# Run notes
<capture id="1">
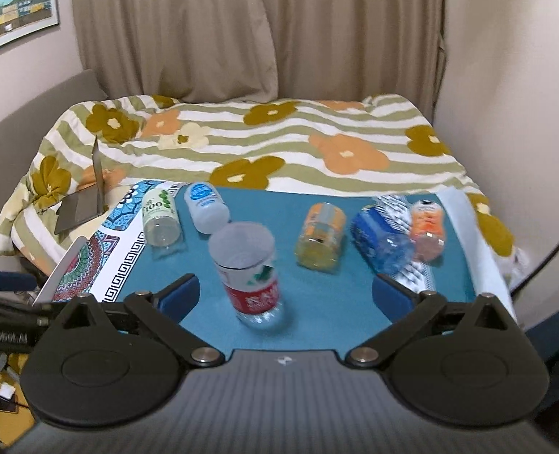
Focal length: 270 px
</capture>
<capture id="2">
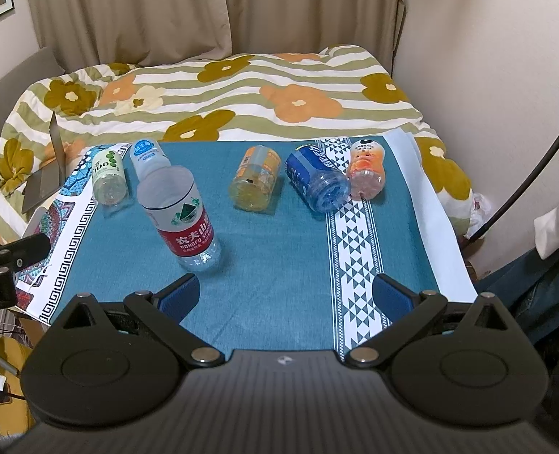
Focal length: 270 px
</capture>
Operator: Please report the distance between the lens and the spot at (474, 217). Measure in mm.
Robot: About 659 mm.
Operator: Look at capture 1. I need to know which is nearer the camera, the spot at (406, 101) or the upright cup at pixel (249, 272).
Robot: The upright cup at pixel (249, 272) is nearer.
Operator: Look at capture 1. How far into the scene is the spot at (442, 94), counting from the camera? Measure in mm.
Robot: It's roughly 1093 mm from the lens.
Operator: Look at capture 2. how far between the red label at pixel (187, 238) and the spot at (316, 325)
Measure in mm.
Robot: My estimate is 168 mm.
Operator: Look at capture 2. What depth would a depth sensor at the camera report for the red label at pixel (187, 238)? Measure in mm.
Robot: That's 271 mm.
